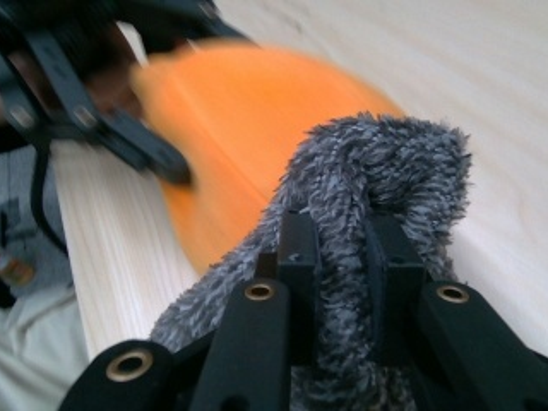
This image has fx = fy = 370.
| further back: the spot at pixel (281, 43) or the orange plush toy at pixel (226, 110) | the spot at pixel (281, 43) |
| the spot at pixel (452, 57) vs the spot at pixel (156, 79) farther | the spot at pixel (452, 57) |
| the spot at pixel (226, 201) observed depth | 14.0 cm |
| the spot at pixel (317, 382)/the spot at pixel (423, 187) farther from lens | the spot at pixel (423, 187) |
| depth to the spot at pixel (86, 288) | 23.6 cm |
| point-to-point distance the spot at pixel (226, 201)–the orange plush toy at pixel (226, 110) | 3.5 cm |
